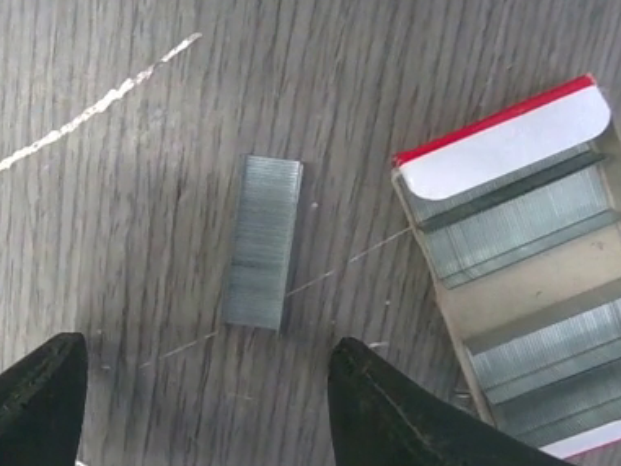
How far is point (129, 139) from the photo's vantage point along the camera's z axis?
0.140 m

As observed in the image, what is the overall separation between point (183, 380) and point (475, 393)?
0.202 ft

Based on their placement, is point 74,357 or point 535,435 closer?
point 74,357

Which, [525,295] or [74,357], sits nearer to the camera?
[74,357]

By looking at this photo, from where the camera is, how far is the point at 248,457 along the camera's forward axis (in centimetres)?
15.6

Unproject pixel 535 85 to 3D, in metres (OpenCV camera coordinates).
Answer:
(0.042, -0.028, 0.144)

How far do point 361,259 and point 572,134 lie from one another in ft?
0.149

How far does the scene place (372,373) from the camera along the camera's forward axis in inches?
4.63

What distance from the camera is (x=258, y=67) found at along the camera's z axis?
139mm

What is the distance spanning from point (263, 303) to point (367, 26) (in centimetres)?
5.9

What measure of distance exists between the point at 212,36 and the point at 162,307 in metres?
0.056

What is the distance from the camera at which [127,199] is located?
0.466 ft

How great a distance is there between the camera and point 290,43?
0.454 feet

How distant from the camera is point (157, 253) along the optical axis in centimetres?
14.5

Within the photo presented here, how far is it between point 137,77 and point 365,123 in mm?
46

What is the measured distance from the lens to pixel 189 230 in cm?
14.4

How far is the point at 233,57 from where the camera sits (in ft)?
0.453

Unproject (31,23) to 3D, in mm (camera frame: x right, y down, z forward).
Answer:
(-55, -41, 134)

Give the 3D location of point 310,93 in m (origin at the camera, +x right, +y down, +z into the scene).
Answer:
(-0.001, -0.027, 0.141)
